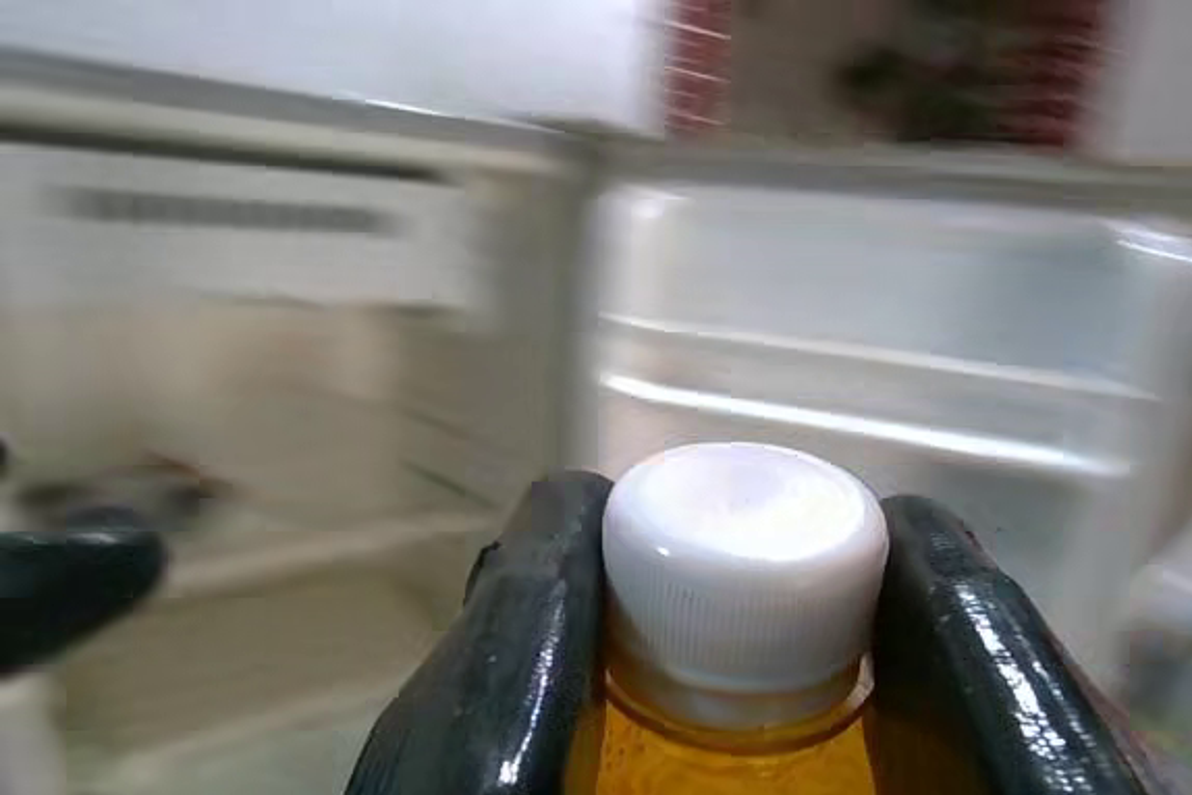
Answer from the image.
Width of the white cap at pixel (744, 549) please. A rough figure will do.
0.03 m
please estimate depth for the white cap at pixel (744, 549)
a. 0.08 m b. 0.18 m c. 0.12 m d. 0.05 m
a
